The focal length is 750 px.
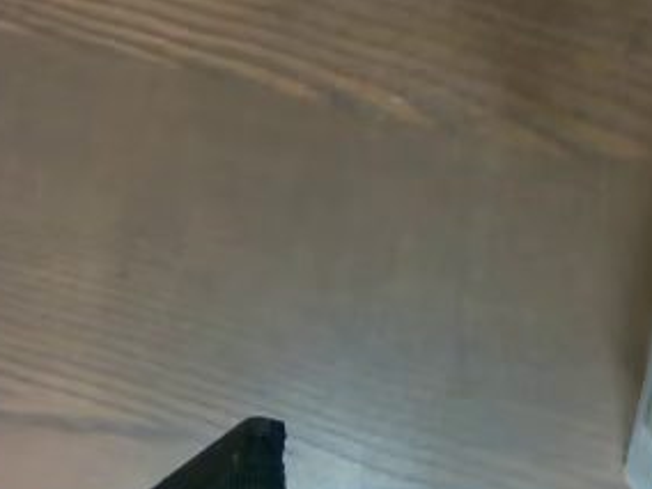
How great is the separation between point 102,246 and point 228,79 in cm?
10.8

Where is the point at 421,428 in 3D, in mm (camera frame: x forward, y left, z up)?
(388, -50, -94)

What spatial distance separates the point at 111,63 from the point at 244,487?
14.60 inches

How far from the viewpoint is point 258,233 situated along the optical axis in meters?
0.41

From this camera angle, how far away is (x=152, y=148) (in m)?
0.41

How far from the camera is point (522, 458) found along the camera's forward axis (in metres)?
0.38

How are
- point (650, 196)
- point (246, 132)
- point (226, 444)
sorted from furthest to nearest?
point (246, 132)
point (650, 196)
point (226, 444)

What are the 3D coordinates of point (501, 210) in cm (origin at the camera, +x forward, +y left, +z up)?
(38.6, -9.2, 1.8)

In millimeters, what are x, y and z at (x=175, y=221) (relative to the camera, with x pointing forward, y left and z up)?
(412, 75, 13)

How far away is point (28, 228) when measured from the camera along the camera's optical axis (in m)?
0.42

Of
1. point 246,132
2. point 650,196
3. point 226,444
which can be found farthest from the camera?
point 246,132

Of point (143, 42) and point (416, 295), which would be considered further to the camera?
point (143, 42)

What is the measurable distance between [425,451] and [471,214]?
0.12m

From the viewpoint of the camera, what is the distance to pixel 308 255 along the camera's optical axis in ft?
1.31

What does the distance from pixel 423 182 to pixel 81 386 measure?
0.660 feet

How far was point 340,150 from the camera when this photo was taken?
1.314 ft

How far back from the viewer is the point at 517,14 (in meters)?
0.39

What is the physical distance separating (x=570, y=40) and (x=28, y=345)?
1.060 ft

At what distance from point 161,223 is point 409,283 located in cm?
13.2

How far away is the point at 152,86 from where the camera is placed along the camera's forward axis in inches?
16.42

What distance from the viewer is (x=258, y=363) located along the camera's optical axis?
1.319 feet
